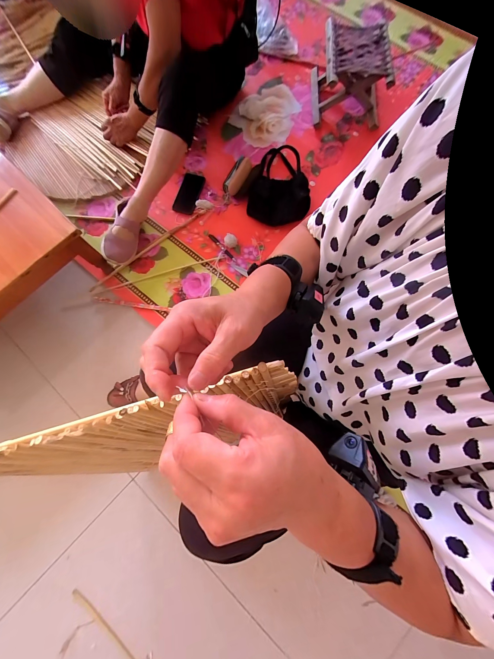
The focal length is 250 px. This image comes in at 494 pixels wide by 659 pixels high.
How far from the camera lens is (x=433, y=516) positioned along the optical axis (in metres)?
0.238

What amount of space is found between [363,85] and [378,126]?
0.496 ft

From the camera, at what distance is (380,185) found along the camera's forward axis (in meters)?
0.236

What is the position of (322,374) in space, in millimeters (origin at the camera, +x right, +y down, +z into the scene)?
(118, 70, 386)

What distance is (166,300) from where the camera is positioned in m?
0.832

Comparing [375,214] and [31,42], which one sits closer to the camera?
[375,214]

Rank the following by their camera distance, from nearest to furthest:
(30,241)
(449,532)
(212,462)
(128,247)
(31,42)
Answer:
(212,462)
(449,532)
(30,241)
(128,247)
(31,42)

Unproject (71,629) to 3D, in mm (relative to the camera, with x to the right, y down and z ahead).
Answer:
(-468, 800, 661)

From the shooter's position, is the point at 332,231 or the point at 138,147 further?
the point at 138,147

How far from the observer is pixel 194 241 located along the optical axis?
2.859 ft

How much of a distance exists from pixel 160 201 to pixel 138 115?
0.267 m

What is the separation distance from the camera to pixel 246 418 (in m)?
0.165

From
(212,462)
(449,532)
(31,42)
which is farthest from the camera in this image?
(31,42)

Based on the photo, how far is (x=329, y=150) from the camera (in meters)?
0.955

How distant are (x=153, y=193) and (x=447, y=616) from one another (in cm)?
107.1

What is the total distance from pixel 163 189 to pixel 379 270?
2.817 feet

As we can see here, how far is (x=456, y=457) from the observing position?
0.214 m

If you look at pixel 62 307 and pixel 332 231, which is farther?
pixel 62 307

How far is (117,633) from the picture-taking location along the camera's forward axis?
0.655 m

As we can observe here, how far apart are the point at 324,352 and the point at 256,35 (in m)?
1.534

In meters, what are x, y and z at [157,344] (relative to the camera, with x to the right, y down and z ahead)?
(-0.065, 0.011, 0.180)

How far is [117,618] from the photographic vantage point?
2.160 ft

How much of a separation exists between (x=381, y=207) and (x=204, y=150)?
93.6 cm
